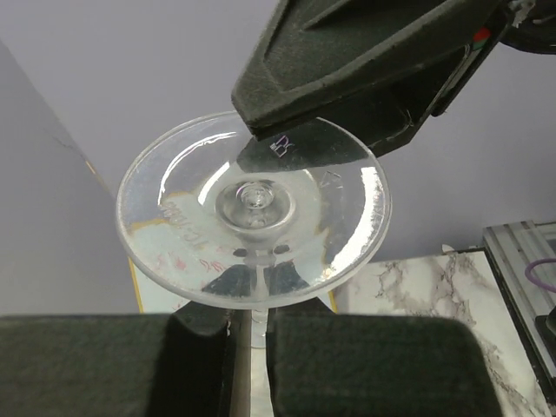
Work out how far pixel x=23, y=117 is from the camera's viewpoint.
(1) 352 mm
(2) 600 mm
2
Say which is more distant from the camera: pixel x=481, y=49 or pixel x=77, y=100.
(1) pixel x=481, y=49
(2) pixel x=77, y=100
2
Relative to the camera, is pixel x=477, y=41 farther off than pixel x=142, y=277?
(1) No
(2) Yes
1
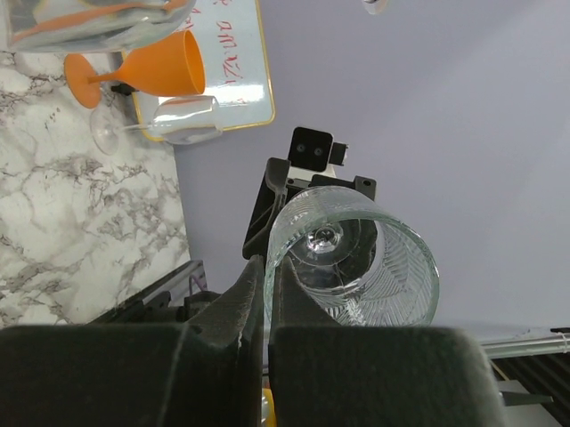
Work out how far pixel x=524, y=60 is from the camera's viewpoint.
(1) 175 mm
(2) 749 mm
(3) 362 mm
2
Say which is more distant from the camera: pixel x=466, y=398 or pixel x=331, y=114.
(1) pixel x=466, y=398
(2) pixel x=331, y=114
2
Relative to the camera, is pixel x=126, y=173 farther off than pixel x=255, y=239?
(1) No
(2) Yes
2
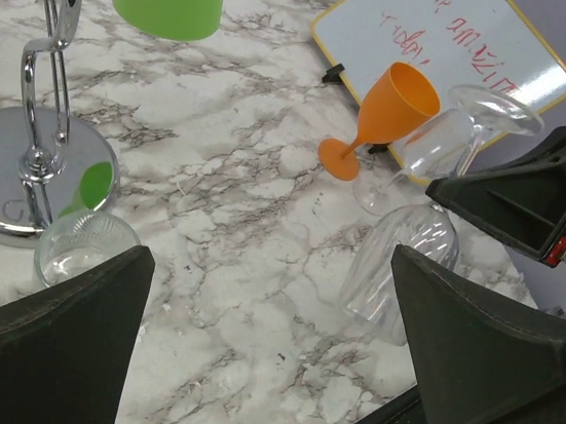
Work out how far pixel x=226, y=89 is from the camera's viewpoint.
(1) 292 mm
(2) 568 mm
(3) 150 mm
2
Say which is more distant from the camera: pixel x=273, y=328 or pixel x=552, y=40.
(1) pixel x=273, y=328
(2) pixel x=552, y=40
2
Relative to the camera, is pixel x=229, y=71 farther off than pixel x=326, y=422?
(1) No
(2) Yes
2
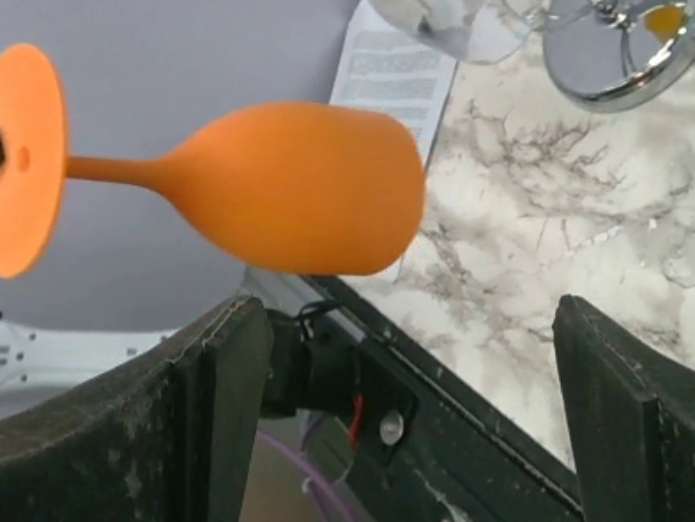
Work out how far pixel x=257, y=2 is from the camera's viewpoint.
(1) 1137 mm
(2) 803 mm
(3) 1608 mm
2
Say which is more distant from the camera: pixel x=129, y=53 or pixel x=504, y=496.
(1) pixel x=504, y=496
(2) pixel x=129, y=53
2
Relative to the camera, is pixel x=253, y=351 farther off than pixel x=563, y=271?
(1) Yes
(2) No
2
